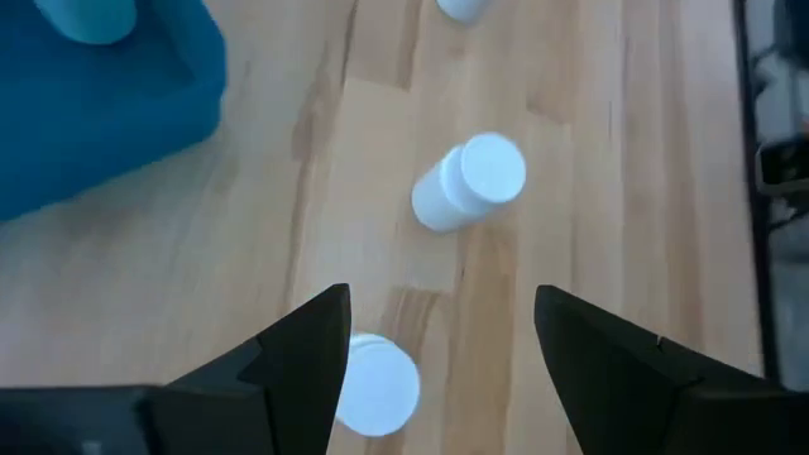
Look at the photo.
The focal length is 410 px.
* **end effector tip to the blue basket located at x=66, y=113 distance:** 22 centimeters.
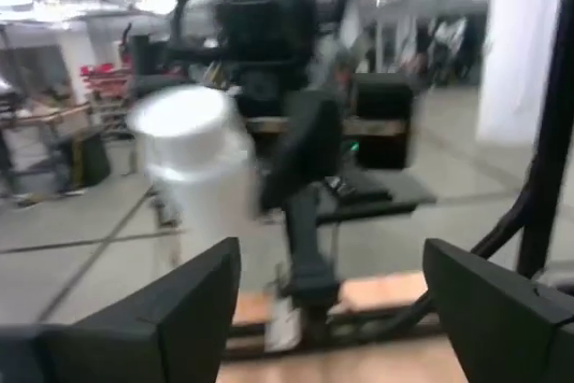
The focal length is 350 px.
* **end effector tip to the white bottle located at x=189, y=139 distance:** 9 centimeters.
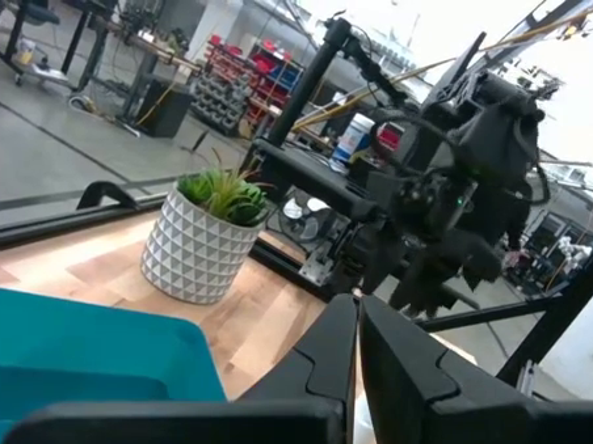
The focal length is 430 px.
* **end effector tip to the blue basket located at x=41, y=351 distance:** 37 centimeters.
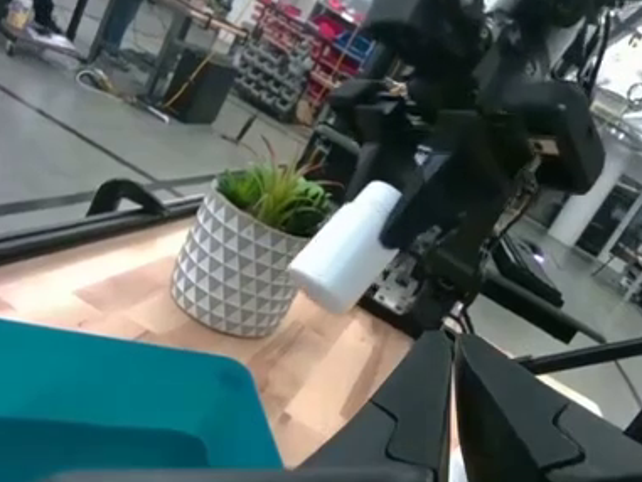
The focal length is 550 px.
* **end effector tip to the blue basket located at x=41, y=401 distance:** 38 centimeters.
